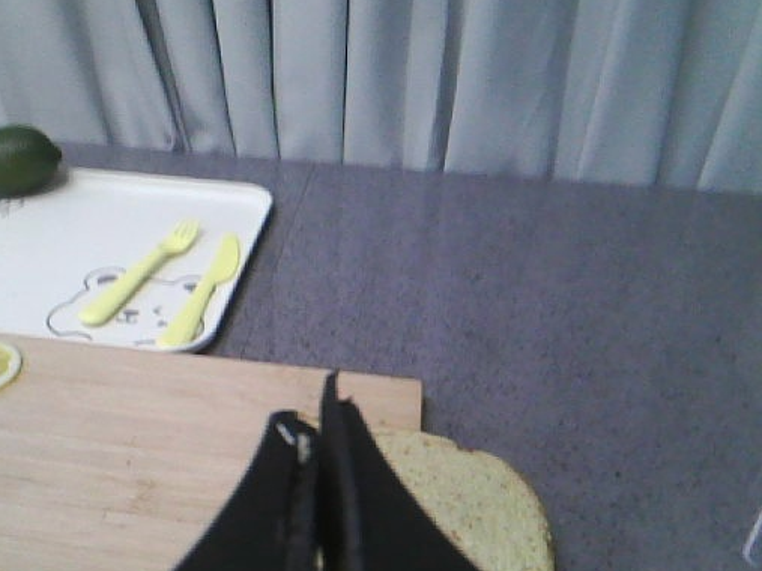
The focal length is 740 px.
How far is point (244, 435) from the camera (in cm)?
43.2
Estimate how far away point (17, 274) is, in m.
0.59
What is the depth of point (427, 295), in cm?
58.6
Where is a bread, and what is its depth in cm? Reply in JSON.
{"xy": [472, 493], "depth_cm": 37.7}
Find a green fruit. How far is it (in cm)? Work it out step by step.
Pixel: (11, 160)
Edge pixels: (11, 125), (11, 196)
Apparent size = 196 − 125 = 71 px
True size ≈ 6.5 cm
Depth = focal length × true size / apparent size = 740 × 6.5 / 71 = 67.7 cm
